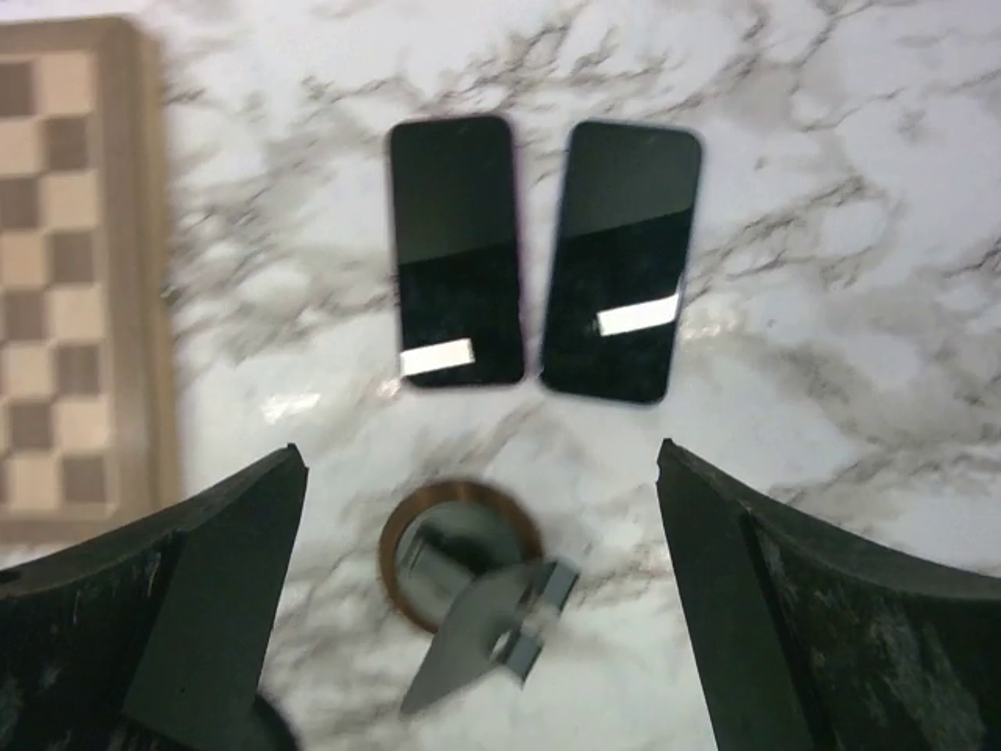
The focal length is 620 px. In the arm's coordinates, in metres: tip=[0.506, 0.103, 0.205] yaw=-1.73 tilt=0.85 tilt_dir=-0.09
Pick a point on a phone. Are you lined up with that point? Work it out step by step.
Phone: pixel (631, 179)
Spot straight below the gripper: (521, 407)
Offset right in the picture ≈ 0.061 m
Offset up in the picture ≈ 0.121 m
Picture right, in the arm's axes = (cos(yaw), sin(yaw)) = (cos(-1.73), sin(-1.73)) = (-0.159, -0.987)
Picture up, in the arm's axes = (-sin(yaw), cos(yaw)) = (0.987, -0.159)
Move = offset right × picture right + offset up × picture up = 0.061 × (-0.159, -0.987) + 0.121 × (0.987, -0.159) = (0.110, -0.079) m
New position = tip + move = (0.506, 0.103) + (0.110, -0.079) = (0.616, 0.024) m
Distance to move = √(0.110² + (-0.079)²) = 0.135 m
Lined up (within 0.02 m)? 0.135 ≥ 0.02, so no
